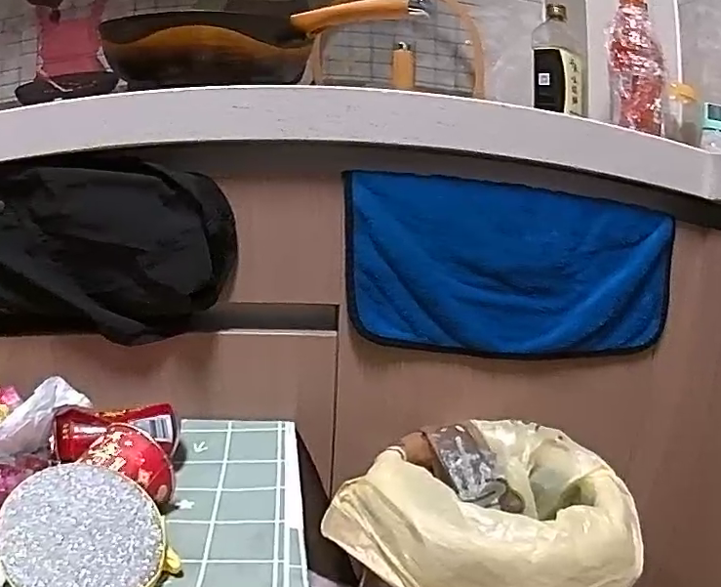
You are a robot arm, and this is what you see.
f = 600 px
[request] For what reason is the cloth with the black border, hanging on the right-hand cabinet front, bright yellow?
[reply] The cloth with the black border is not yellow; it is blue.
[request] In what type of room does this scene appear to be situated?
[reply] A kitchen
[request] What's the z-distance of the blue towel at (x=506, y=272) from the camera, in inches? Just the number.
[reply] 23.1
[request] At what distance from the camera does pixel (x=46, y=360) appear, in inches? Just the number.
[reply] 22.3
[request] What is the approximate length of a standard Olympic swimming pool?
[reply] A standard Olympic swimming pool is 50 metres long.
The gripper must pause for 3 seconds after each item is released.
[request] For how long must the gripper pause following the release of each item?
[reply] 3 seconds
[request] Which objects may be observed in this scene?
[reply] Pan, bottles, cloths, lined bin, red containers
